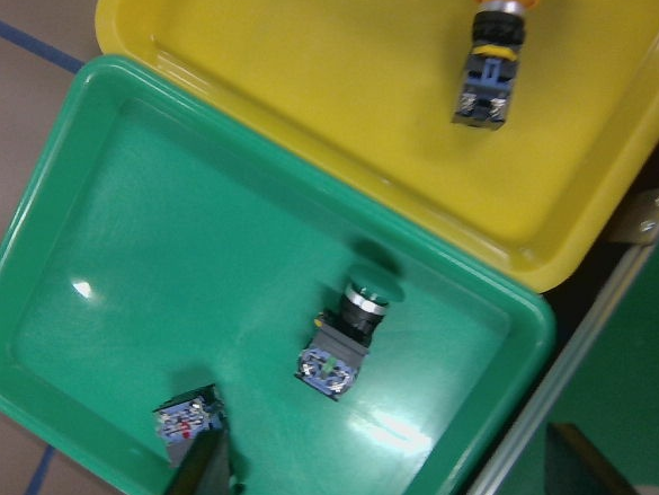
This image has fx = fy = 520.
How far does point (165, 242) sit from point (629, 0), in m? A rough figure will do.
0.33 meters

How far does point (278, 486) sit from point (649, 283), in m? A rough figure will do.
0.27 meters

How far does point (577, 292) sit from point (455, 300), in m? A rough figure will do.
0.07 meters

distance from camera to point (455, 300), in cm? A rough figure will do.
33 centimeters

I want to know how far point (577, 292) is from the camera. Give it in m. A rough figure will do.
0.31 meters

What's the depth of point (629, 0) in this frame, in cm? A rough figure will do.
31 centimeters

